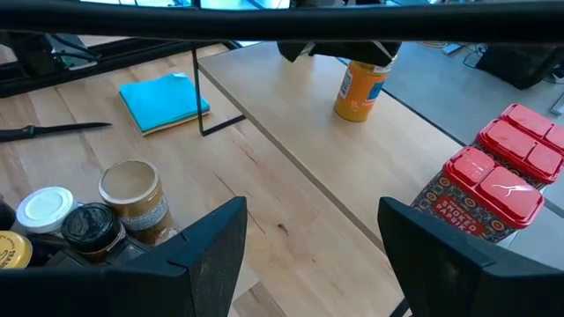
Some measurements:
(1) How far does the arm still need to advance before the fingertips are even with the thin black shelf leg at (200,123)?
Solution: About 39.5 cm.
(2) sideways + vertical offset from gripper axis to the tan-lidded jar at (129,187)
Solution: Left by 17.6 cm / down by 7.7 cm.
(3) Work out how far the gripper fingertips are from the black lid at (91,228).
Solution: About 25.7 cm.
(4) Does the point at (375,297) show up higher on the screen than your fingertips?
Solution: No.
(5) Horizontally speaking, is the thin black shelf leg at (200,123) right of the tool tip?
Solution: No.
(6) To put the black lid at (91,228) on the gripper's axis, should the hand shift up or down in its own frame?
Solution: Down.
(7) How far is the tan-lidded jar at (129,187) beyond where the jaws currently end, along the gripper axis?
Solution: About 17.3 cm.
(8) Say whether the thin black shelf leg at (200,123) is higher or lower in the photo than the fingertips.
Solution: Higher.
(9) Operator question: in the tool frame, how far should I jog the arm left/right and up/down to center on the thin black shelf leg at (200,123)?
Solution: Left by 16.3 cm / down by 6.1 cm.
